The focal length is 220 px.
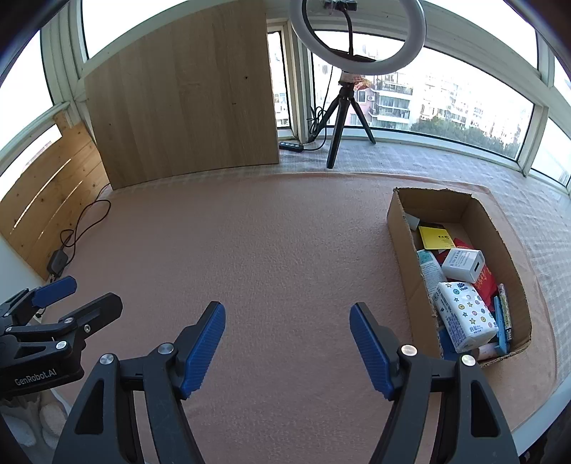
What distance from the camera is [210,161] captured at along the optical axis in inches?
18.82

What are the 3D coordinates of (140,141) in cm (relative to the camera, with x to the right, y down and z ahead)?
(-38.3, -28.1, 43.7)

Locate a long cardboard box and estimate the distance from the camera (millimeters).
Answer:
(402, 228), 260 millimeters

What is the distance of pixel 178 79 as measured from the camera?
33.8 cm

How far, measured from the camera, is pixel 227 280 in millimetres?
296

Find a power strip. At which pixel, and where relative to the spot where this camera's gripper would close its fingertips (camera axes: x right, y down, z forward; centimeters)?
(291, 145), offset (1.1, -29.1, 37.8)

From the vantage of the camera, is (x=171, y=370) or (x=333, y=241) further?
(x=333, y=241)

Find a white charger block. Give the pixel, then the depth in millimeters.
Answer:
[463,265], 187 millimeters

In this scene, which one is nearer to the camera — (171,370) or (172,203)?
(171,370)

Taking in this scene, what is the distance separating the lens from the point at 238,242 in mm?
336

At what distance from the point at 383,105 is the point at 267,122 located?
34.4 cm

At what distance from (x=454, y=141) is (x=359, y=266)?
2.025 ft

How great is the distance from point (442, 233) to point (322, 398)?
0.281 meters

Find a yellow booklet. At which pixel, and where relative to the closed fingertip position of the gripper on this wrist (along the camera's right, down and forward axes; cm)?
(436,237), offset (21.5, -5.2, 13.5)

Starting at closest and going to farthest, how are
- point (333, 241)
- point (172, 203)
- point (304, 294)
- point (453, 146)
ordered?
1. point (304, 294)
2. point (333, 241)
3. point (172, 203)
4. point (453, 146)

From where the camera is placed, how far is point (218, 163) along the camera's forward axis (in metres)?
0.482

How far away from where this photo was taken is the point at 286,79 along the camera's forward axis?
433 mm

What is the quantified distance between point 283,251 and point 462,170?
548 mm

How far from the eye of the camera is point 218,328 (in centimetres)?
10.2

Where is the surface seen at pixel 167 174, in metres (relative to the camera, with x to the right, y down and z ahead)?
(-0.318, -0.197, 0.503)

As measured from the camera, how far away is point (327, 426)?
0.560ft

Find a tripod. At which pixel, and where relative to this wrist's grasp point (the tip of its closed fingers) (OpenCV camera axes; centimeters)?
(343, 118), offset (11.8, -31.0, 26.7)
